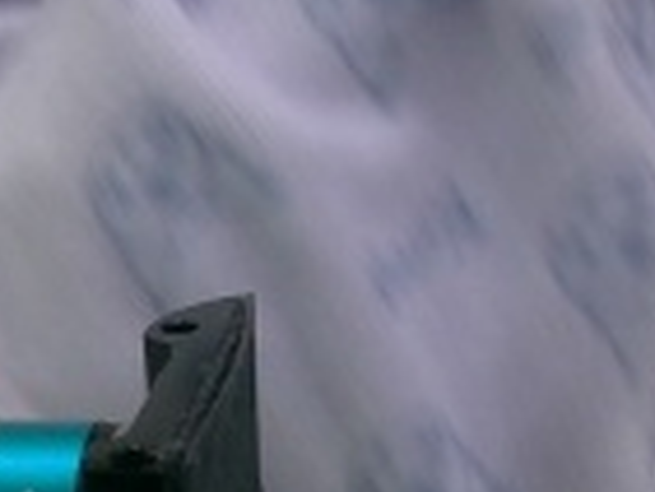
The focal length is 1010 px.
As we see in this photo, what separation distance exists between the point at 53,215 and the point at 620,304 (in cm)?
9.4

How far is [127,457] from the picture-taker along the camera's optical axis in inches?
2.88

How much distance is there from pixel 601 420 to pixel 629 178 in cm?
4.2

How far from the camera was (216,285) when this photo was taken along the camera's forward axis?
15.9 cm

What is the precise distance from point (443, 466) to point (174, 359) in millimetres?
76

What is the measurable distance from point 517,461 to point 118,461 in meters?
0.10

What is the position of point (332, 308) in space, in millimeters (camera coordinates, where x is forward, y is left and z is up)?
(154, -1, -10)

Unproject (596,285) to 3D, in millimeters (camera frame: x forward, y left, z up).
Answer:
(167, -45, -7)

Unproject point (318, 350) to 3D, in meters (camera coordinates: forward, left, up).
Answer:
(0.154, 0.001, -0.016)

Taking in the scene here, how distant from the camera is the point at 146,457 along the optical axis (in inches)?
2.86

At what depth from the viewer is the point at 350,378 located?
0.501ft

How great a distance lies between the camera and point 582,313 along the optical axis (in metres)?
0.17

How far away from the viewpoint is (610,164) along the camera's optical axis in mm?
172

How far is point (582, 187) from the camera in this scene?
17.2cm

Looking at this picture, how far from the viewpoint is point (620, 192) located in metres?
0.17

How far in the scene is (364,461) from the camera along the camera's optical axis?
15.1 cm
